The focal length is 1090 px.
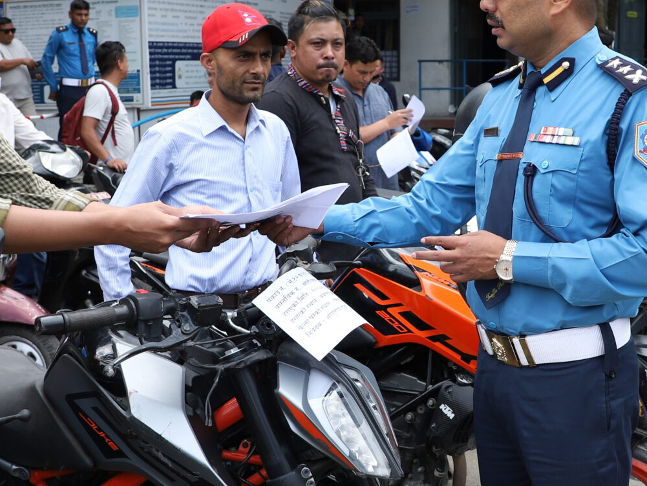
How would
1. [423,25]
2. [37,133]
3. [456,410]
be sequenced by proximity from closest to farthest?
[456,410], [37,133], [423,25]

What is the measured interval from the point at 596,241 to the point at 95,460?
1.23 meters

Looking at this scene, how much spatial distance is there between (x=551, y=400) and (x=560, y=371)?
0.07 meters

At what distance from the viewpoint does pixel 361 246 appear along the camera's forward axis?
364 centimetres

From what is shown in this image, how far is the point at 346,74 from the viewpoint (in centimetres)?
613

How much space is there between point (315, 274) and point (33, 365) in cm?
77

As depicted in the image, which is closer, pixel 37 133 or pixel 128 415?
pixel 128 415

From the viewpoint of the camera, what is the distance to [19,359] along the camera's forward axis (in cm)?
302

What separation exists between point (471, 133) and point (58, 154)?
4097 mm

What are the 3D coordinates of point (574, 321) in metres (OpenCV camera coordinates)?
(0.55, 0.17, 2.34)

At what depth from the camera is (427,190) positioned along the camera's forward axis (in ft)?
9.28

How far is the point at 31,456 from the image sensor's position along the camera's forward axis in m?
2.64

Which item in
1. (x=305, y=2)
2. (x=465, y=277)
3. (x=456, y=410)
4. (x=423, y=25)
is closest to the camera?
(x=465, y=277)

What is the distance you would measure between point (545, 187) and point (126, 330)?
1020 millimetres

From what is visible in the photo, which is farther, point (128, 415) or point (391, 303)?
point (391, 303)

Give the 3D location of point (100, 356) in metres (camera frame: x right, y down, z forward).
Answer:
(-0.50, 0.26, 2.55)

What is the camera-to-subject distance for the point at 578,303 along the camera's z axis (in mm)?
2276

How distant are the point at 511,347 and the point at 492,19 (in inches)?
30.5

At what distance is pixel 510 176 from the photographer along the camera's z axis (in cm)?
249

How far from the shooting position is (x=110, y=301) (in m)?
3.63

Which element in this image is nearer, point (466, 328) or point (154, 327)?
point (154, 327)

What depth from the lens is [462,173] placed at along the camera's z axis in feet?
9.23

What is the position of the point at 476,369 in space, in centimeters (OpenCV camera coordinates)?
(40, 32, 279)
